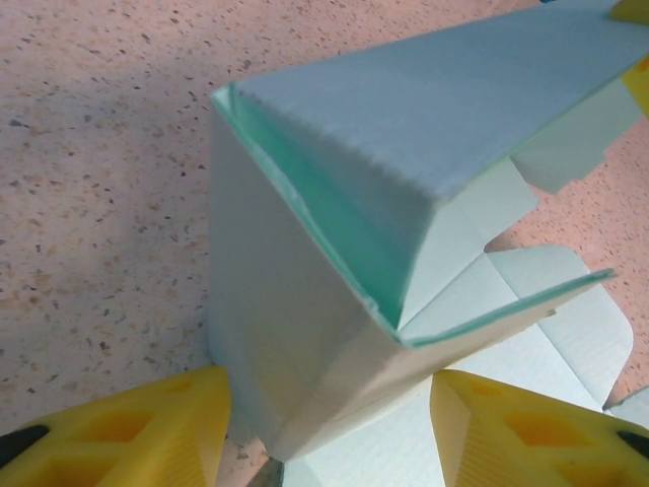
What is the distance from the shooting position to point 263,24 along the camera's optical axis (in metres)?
0.217

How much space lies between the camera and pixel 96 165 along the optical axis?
5.69 inches

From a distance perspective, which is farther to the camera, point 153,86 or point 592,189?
point 592,189

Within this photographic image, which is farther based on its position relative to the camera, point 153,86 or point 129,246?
point 153,86

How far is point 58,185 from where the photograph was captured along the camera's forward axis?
0.136 meters

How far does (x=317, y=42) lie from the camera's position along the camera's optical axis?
0.232 metres

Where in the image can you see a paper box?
(335,132)

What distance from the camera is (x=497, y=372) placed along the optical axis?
18.7 centimetres

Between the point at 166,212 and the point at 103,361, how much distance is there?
5.7 cm

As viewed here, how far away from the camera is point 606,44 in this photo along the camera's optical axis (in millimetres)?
90

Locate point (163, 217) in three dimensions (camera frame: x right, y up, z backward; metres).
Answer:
(-0.060, 0.010, -0.148)

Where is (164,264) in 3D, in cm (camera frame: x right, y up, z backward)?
(-5.7, -0.8, -14.1)

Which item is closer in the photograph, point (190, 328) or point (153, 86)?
point (190, 328)

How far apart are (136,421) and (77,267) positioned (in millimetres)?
79

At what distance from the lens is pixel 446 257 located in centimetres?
20.0

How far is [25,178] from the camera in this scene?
133 mm

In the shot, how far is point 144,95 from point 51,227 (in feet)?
0.226

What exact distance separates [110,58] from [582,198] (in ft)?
1.038
